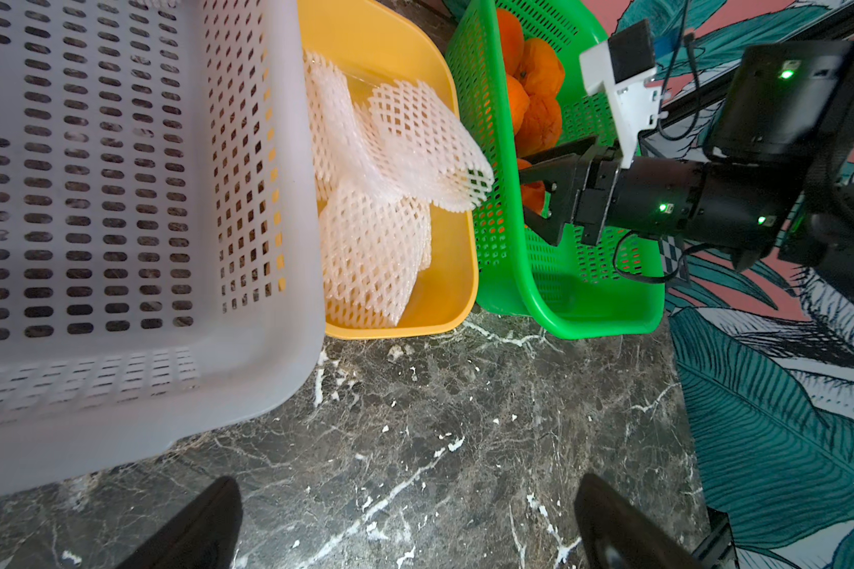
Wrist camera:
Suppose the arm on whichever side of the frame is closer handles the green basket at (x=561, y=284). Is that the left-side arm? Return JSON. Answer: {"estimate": "no"}
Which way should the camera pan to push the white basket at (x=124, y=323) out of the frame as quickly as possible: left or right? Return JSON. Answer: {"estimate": "right"}
